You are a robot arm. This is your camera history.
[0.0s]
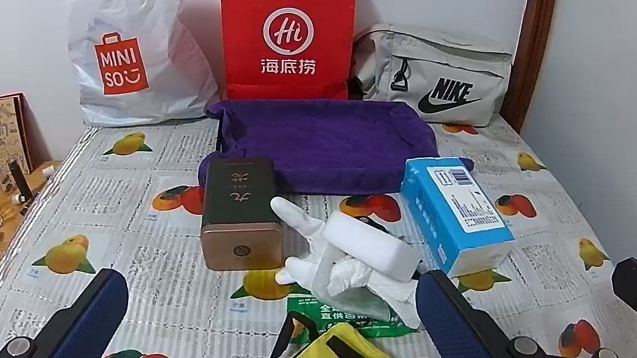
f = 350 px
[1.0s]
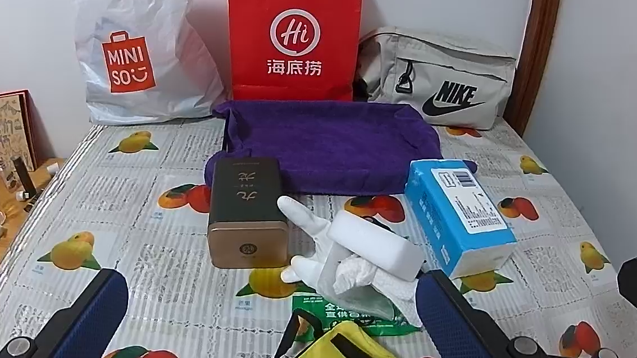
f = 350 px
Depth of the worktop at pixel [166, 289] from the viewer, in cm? ~33.5 centimeters
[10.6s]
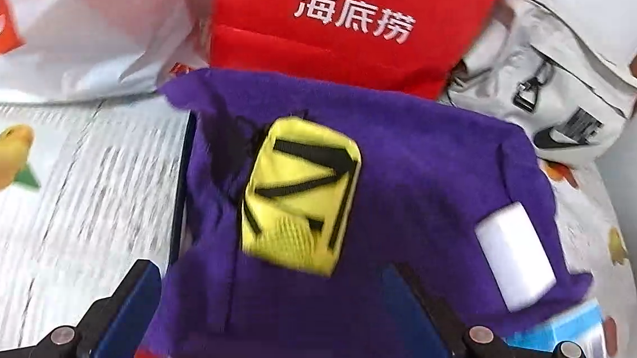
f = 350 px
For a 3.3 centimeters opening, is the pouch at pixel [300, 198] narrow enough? nope
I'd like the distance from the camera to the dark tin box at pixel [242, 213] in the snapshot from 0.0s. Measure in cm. ~34.3 centimeters
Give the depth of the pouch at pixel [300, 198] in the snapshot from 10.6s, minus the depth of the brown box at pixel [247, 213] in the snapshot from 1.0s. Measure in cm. -11.7 centimeters
